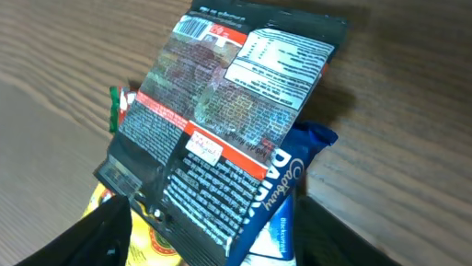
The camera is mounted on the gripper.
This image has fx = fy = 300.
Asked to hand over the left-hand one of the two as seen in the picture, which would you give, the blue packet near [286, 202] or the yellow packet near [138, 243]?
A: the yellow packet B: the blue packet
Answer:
A
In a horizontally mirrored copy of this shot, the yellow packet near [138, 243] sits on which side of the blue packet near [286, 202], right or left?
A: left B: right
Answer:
B
